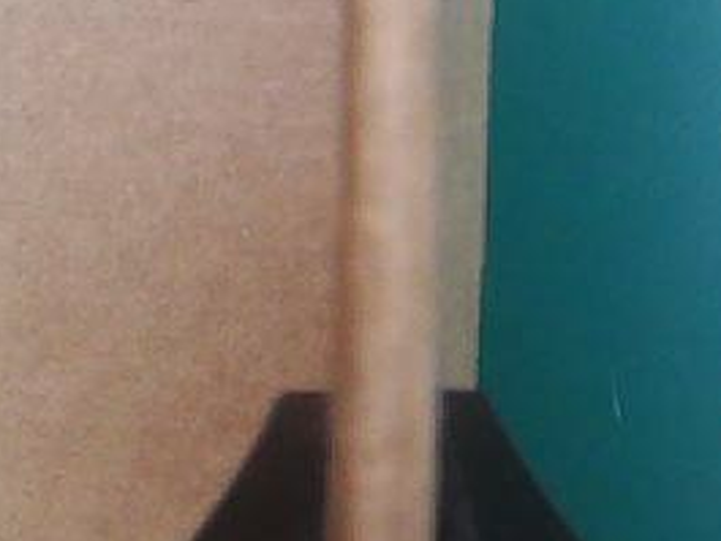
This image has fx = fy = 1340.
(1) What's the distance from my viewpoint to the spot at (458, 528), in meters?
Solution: 0.095 m
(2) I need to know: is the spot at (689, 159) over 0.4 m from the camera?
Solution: no
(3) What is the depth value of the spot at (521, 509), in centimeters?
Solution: 9.9 cm
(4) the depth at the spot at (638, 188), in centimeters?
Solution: 27.0 cm
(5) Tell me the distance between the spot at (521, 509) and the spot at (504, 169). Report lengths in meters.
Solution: 0.186 m
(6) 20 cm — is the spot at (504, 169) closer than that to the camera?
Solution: no
